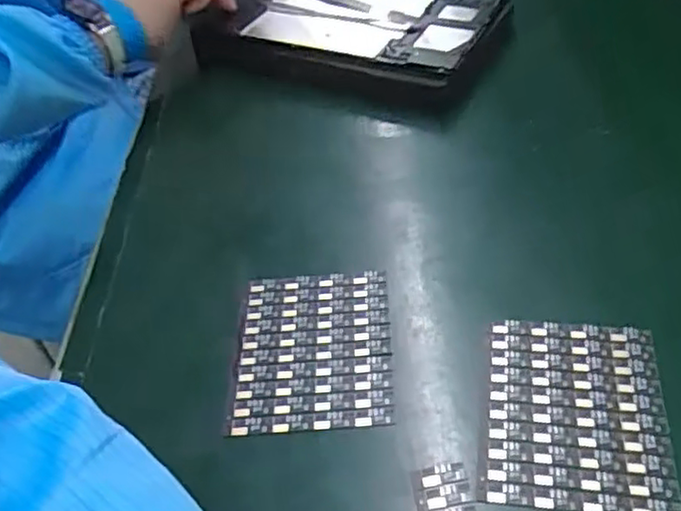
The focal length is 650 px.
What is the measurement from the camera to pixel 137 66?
1.578 ft

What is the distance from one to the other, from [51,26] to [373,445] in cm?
34.7

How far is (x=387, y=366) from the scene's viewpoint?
1.073 ft

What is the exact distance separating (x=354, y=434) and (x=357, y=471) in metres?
0.019

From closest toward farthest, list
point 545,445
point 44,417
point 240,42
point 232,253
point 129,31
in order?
point 44,417, point 545,445, point 232,253, point 129,31, point 240,42

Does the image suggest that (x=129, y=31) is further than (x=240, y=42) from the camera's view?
No

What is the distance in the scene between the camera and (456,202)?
16.40 inches

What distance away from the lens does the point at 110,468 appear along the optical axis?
246 millimetres

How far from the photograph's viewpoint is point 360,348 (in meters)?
0.339

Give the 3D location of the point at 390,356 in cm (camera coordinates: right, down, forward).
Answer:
(2.6, 5.1, 33.0)

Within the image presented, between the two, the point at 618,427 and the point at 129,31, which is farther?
the point at 129,31

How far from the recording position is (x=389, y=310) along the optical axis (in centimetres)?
35.2

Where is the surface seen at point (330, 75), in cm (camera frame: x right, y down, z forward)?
(-0.7, -13.8, 49.8)

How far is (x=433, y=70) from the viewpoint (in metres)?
0.459

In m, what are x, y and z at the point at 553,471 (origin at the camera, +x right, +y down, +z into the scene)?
(0.093, 0.094, 0.280)

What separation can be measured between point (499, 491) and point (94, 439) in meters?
0.166

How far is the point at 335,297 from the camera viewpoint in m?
0.364

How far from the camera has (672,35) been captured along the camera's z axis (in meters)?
0.695

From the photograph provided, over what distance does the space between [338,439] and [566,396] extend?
11.0 centimetres

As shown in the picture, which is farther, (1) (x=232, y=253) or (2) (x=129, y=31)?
(2) (x=129, y=31)

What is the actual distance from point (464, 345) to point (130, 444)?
16.4cm

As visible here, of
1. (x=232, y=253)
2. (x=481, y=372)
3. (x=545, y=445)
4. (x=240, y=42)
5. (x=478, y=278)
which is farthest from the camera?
(x=240, y=42)
